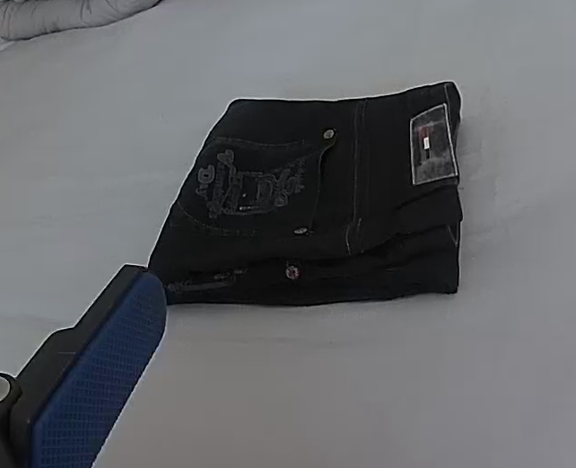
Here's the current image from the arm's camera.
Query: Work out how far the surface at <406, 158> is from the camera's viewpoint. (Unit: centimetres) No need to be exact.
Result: The camera sees the surface at <406, 158> at a depth of 48 cm.
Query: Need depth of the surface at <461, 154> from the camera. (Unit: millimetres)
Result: Seen from the camera, the surface at <461, 154> lies at a depth of 500 mm.
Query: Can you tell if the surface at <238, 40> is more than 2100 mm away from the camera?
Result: no
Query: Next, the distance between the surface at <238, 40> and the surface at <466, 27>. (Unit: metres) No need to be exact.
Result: Taking depth into account, the surface at <238, 40> and the surface at <466, 27> are 0.40 m apart.
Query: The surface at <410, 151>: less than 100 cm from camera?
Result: yes
